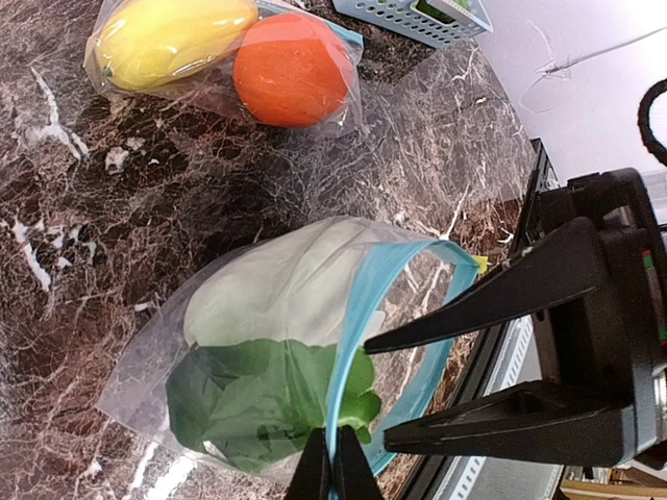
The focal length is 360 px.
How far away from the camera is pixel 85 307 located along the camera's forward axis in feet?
0.498

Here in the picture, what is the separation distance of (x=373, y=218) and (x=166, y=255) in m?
0.163

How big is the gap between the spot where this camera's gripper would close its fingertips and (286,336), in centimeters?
3.7

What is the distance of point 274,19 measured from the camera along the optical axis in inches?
6.92

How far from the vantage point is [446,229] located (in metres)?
0.346

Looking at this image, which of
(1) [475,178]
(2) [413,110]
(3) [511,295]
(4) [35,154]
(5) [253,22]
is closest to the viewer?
(3) [511,295]

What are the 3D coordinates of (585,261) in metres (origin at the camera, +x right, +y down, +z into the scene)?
(0.071, 0.003, 0.080)

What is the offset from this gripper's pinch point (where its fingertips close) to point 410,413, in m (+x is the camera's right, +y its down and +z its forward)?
(0.038, 0.023, 0.063)

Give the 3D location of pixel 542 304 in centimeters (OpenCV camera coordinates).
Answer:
(6.0, 1.5, 8.5)

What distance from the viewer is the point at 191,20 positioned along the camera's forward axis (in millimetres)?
149

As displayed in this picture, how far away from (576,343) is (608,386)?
27 millimetres

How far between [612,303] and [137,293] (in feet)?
0.665

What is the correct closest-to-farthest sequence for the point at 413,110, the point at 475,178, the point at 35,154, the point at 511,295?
1. the point at 511,295
2. the point at 35,154
3. the point at 413,110
4. the point at 475,178

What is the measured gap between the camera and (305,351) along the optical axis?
0.108 m

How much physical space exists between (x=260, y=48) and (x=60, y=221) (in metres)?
0.141

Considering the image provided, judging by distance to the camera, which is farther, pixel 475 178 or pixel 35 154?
pixel 475 178

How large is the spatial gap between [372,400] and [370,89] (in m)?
0.284

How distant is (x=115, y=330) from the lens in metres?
0.160

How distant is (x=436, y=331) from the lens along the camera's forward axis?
0.324ft

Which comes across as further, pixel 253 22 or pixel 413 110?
pixel 413 110

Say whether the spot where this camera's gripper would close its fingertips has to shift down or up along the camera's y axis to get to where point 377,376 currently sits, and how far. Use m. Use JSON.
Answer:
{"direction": "down", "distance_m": 0.042}

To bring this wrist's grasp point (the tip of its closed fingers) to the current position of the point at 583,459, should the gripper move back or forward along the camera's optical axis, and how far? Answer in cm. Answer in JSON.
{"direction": "back", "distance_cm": 2.0}

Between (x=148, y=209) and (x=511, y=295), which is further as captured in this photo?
(x=148, y=209)

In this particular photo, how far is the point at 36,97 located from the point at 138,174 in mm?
80

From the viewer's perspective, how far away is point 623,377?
75mm

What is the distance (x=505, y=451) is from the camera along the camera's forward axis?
84 mm

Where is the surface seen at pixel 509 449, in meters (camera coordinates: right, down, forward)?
(0.054, 0.058, 0.084)
